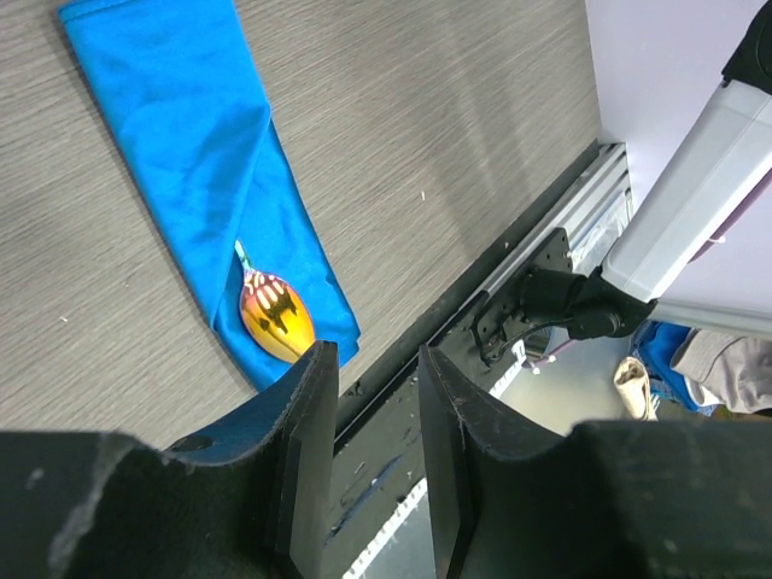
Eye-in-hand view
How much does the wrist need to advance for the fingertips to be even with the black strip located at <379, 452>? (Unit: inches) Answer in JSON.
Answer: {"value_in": 3.3}
